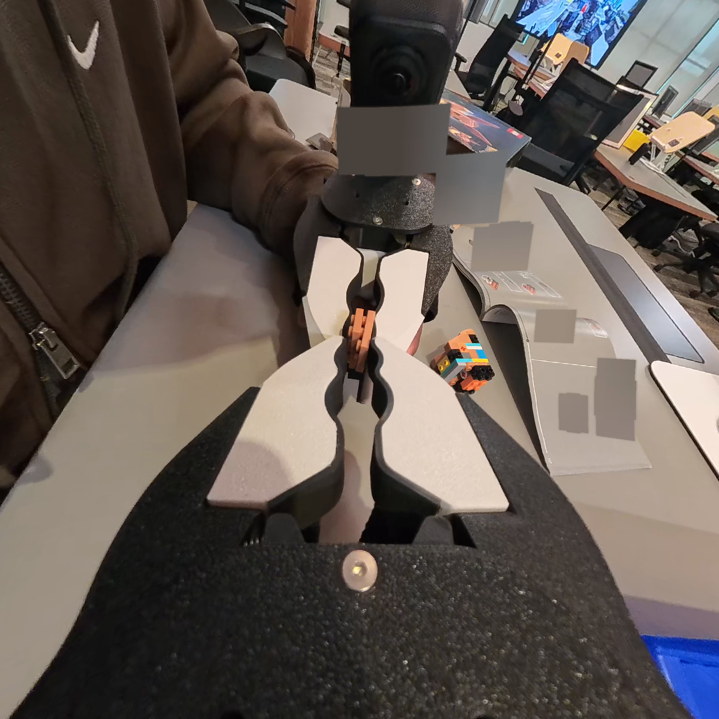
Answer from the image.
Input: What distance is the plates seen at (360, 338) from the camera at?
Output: 13.4 cm
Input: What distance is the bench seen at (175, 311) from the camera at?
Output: 23.2 cm
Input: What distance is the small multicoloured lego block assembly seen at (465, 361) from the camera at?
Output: 24.5 cm
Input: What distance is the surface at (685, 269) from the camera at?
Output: 316.3 cm
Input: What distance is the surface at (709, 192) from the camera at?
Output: 356.2 cm
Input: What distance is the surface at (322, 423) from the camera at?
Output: 8.3 cm
